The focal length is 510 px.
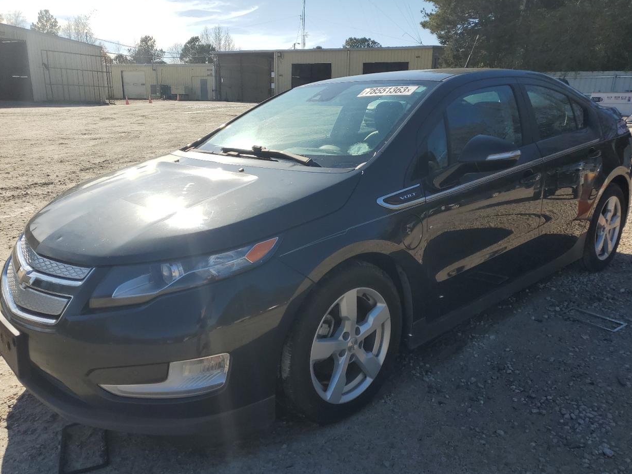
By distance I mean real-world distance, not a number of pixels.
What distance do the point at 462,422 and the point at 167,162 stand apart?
2.26 metres

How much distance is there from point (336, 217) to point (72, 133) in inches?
543

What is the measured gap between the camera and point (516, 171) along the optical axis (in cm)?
328

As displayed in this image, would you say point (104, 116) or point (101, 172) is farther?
point (104, 116)

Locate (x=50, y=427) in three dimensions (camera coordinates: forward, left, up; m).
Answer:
(2.54, 1.31, -0.94)

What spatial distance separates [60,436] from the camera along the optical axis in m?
2.46

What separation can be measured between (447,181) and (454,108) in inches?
19.9

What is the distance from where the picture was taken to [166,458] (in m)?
2.33

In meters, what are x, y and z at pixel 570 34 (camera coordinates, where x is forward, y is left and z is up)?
(27.21, -13.47, 10.75)

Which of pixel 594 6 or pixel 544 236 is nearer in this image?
pixel 544 236

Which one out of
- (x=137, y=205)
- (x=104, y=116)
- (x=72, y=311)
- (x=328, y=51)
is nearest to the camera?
(x=72, y=311)

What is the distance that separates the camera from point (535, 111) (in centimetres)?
363

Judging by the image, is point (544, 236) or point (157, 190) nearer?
point (157, 190)

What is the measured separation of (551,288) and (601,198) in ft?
2.84

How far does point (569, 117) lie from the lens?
13.1 ft

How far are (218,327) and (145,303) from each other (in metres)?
0.29

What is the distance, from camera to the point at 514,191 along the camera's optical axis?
10.7 ft

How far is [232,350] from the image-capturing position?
2061 mm

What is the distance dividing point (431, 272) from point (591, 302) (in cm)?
191

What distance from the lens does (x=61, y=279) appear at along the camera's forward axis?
6.91ft

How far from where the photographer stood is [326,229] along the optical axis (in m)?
2.32

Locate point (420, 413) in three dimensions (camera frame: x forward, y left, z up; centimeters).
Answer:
(266, -54, -92)

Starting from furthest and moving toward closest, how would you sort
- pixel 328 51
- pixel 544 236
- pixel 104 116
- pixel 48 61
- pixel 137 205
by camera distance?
pixel 328 51 → pixel 48 61 → pixel 104 116 → pixel 544 236 → pixel 137 205
